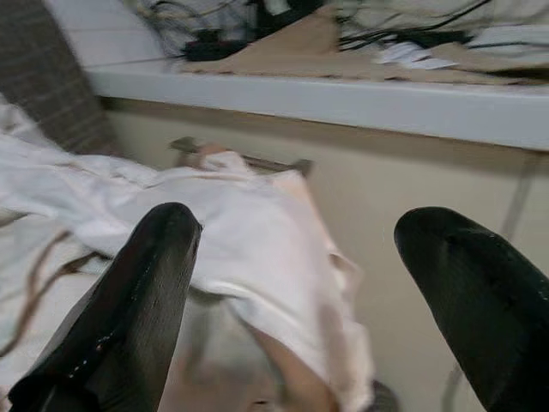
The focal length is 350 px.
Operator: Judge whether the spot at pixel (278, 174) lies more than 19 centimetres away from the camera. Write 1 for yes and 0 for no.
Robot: 1
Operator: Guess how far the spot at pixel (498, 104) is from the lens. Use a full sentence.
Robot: From where the picture was taken, the spot at pixel (498, 104) is about 25.6 centimetres away.
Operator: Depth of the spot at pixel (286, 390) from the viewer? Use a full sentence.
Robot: The spot at pixel (286, 390) is at a depth of 19.5 centimetres.
